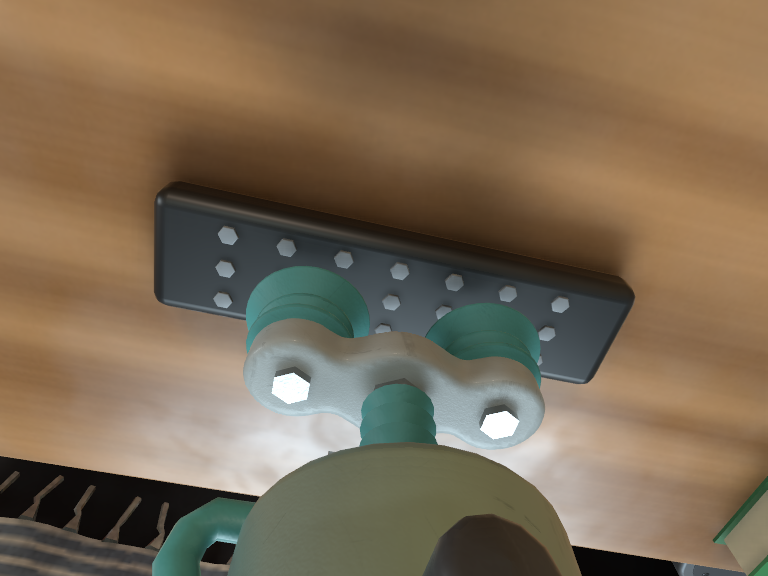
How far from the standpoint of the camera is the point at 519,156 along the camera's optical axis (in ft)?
0.477

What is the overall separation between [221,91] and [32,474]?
871 millimetres

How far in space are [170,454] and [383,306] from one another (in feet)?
0.402

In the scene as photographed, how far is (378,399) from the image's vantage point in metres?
0.104

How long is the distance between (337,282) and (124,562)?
0.670 meters

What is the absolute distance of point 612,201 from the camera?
15.2cm

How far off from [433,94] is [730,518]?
23.1cm

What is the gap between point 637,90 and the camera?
13.6 cm

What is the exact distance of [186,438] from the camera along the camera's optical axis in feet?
0.661

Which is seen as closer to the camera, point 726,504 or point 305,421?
point 305,421

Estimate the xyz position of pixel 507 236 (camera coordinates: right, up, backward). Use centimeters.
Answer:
(4.0, 1.7, -15.8)

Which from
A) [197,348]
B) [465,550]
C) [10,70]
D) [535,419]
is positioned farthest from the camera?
[197,348]

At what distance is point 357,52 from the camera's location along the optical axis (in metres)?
0.132

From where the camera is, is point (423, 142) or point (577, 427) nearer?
point (423, 142)

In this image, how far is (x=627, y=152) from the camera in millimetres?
145

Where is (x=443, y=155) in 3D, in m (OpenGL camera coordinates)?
(0.018, 0.039, -0.145)

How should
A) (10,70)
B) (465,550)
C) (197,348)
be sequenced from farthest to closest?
1. (197,348)
2. (10,70)
3. (465,550)

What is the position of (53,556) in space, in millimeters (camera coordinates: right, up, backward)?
(-404, -328, -598)

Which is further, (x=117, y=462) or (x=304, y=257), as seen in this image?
(x=117, y=462)

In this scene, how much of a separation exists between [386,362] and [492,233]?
7.0cm

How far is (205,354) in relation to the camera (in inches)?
7.12

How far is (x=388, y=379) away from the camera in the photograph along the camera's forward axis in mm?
108

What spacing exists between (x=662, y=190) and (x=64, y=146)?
18.1 centimetres
